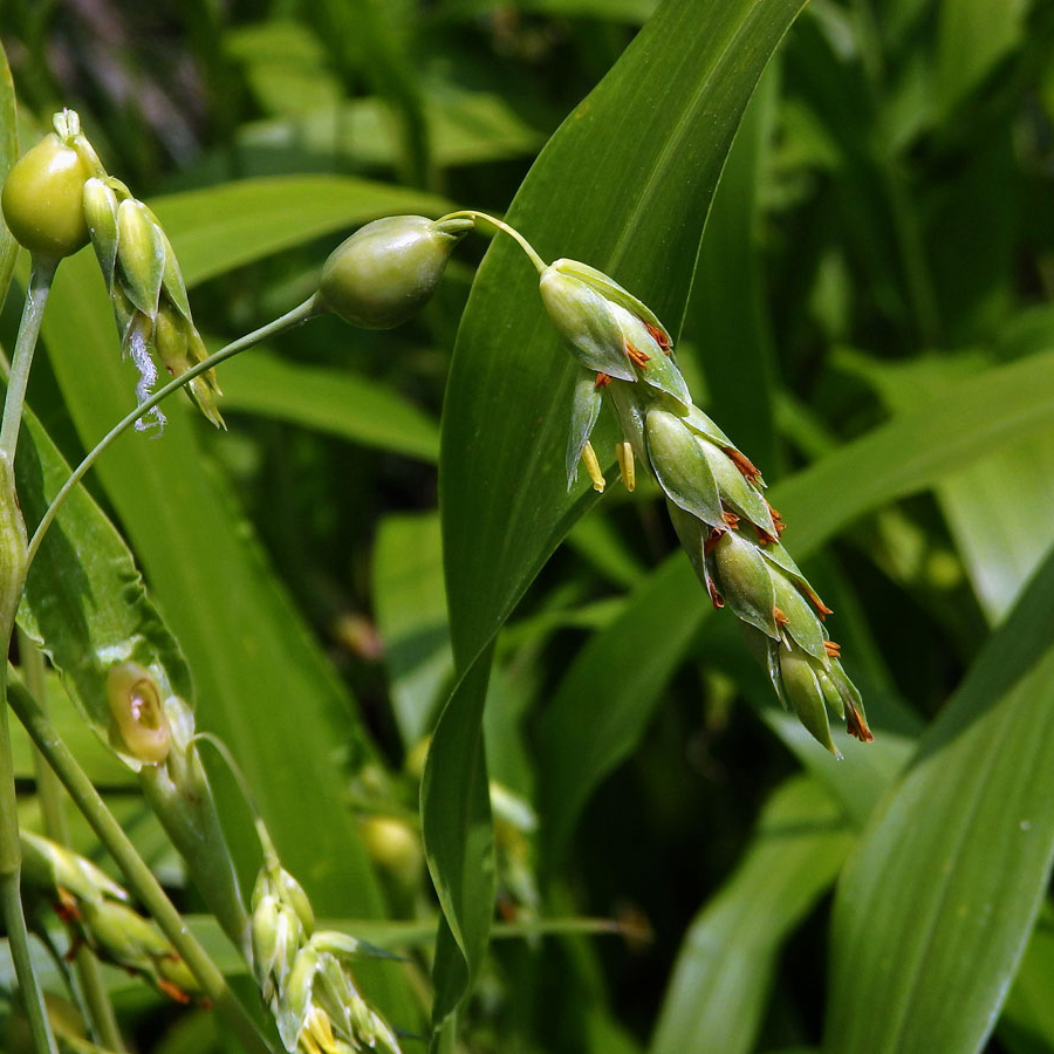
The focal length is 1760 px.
Q1. depth of the drooping flower spike at (697, 486)
Reply in plain English.
A1. Measured from the camera, the drooping flower spike at (697, 486) is 11.0 cm away.

Q2. I wonder if the spot at (166, 747) is further away from the camera than the green bead-like seed capsule at (388, 269). True or false?
A2. true

Q3. Give me the direct distance from the green bead-like seed capsule at (388, 269) to the green stem at (159, 396). Reply in plain English.
A3. distance from the green bead-like seed capsule at (388, 269) to the green stem at (159, 396) is roughly 1.7 cm

Q4. Work out how far the green stem at (159, 396) is from the camera's viewpoint. Reply in plain English.
A4. The green stem at (159, 396) appears at a camera distance of 11.6 cm.

Q5. What depth does the camera see the spot at (625, 363) at? Reply in plain English.
A5. Looking through the camera, the spot at (625, 363) is about 11.2 cm away.

